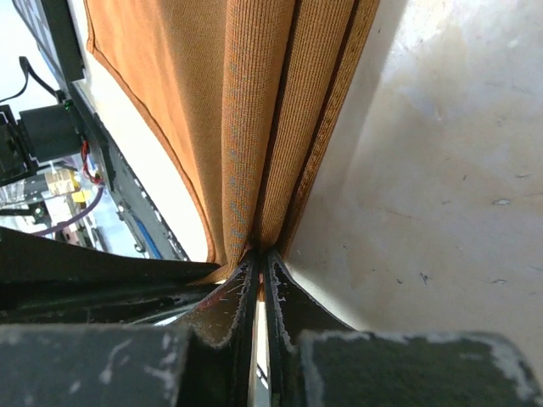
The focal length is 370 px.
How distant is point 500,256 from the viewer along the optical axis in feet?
0.234

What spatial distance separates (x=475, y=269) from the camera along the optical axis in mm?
77

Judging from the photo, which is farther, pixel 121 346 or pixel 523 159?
pixel 523 159

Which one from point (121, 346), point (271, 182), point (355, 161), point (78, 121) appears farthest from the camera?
point (78, 121)

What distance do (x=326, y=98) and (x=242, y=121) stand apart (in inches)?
0.98

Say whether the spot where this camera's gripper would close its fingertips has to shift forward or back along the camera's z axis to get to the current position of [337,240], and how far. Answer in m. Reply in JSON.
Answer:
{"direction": "back", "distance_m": 0.035}

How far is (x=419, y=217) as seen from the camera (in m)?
0.085

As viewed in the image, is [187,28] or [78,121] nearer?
[187,28]

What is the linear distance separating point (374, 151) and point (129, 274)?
0.274ft

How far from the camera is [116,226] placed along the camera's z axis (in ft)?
1.835

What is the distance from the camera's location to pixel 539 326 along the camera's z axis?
0.228 ft

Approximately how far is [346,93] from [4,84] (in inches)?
29.99

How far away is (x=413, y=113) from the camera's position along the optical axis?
7.7 cm

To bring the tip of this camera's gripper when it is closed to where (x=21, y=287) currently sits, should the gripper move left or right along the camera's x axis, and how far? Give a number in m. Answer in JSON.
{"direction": "left", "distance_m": 0.063}

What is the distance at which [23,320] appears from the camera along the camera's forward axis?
0.103 m

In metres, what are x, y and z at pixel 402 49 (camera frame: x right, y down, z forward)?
(0.026, -0.031, 0.074)

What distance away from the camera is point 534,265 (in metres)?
0.066

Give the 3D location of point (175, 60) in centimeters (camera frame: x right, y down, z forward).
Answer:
(-3.9, -5.8, 14.8)

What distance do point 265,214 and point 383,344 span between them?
0.305 feet

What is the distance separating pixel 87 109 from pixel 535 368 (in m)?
0.456

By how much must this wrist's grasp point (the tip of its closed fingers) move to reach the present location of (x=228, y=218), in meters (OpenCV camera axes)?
(-0.011, -0.016, -0.019)

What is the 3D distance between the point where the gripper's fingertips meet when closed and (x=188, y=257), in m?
0.143

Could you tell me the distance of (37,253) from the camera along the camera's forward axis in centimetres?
9.8

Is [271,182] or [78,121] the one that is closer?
[271,182]

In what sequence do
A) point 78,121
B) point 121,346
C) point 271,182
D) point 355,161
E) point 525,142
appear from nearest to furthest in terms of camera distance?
point 121,346
point 525,142
point 355,161
point 271,182
point 78,121

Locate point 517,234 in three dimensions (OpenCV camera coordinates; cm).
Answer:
(4.5, 0.6, 6.7)

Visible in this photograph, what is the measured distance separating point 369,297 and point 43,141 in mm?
437
